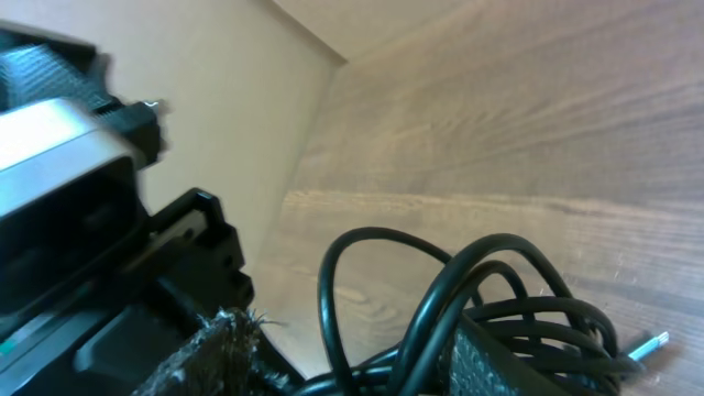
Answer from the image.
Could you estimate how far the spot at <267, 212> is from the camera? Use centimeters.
The camera is 93.0 cm from the spot at <267, 212>.
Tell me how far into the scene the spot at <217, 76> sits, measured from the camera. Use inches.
Roughly 33.9 in from the viewpoint.
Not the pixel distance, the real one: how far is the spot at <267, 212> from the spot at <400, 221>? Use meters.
About 0.493 m.
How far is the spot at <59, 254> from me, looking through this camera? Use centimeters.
The depth is 9.4 cm.
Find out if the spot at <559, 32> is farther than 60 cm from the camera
no
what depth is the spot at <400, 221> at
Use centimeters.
The spot at <400, 221> sits about 52.9 cm away.
